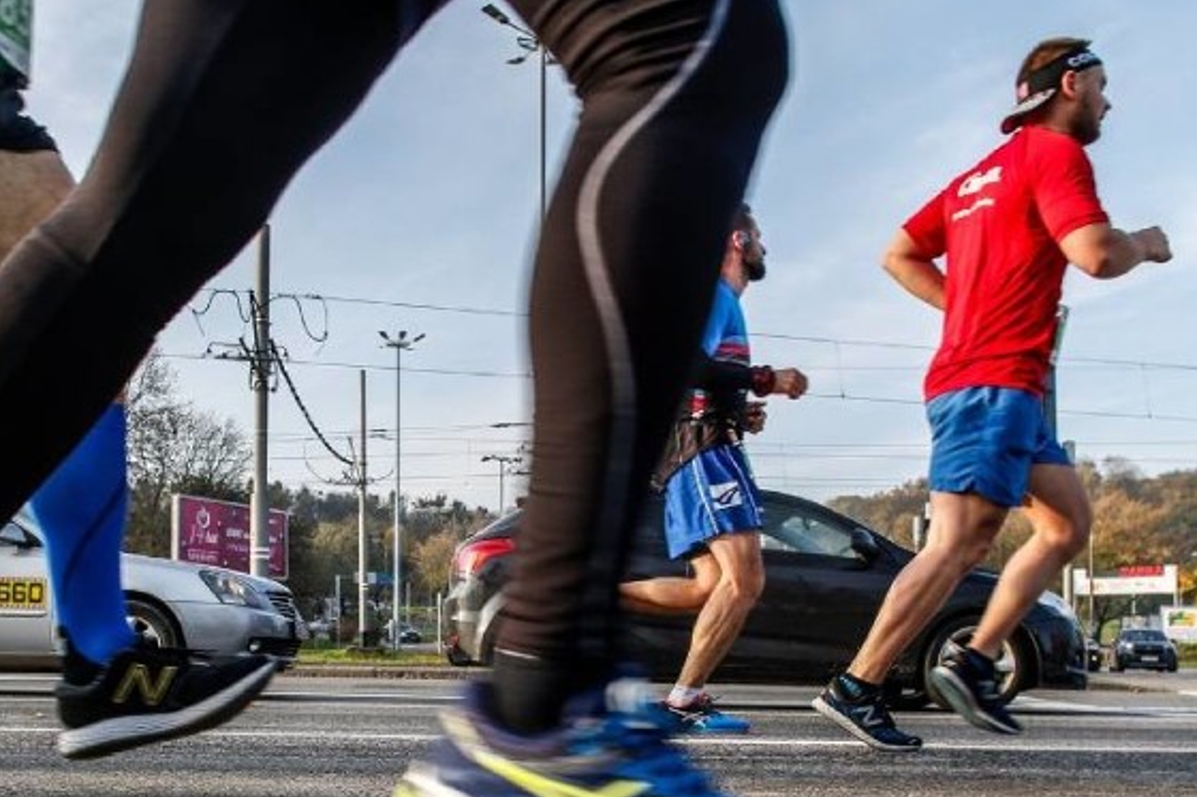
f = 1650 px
| approx. length of the black new balance sneaker at column 152, row 697 (m) | 0.29 |
| true width of the black new balance sneaker at column 152, row 697 (m) | 0.13 |
| the blue compression sock at column 90, row 539 grip opening (m) | 0.11 |
| the blue compression sock at column 90, row 539–the black new balance sneaker at column 152, row 697 distance (m) | 0.31 |
